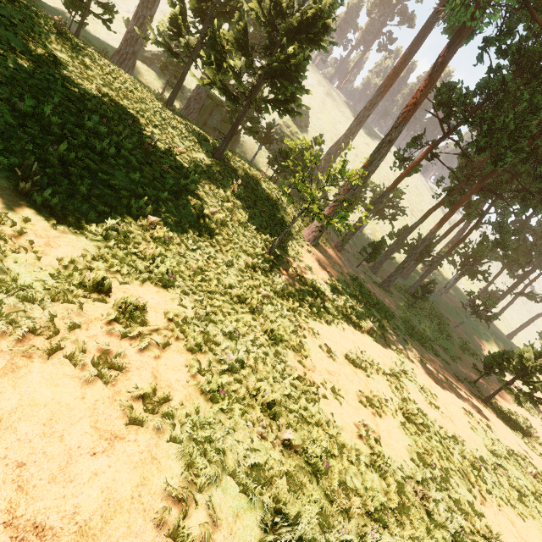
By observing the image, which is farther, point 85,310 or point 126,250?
point 126,250

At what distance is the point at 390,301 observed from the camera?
84.7 feet

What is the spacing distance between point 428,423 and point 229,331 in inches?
290

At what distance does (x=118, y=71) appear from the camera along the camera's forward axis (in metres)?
15.3

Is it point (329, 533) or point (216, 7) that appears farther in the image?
point (216, 7)

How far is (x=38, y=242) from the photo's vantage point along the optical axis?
5.37 meters

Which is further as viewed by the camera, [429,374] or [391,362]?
[429,374]

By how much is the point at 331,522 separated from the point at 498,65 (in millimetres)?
25762

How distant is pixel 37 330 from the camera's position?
3855mm

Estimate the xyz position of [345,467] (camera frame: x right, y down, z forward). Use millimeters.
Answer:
(1433, 3792, 5242)

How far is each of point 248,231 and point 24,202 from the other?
832 centimetres

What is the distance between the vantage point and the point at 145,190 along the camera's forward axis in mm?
9180

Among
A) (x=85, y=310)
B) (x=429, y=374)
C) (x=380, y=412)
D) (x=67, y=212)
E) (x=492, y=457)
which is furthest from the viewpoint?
(x=429, y=374)

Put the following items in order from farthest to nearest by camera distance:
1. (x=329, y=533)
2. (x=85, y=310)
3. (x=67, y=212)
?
(x=67, y=212), (x=85, y=310), (x=329, y=533)

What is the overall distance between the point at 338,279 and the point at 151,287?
42.8 ft

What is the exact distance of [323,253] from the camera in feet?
63.0

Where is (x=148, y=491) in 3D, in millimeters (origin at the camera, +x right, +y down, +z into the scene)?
(-1425, 2569, 3156)

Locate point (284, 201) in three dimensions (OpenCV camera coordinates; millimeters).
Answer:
(952, -5068, 19656)

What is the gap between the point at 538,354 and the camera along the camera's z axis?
55.3ft

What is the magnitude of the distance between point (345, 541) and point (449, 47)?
20.6 metres

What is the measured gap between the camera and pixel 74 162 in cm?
781

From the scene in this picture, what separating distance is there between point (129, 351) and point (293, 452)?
3.33 m

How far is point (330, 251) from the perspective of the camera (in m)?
21.0
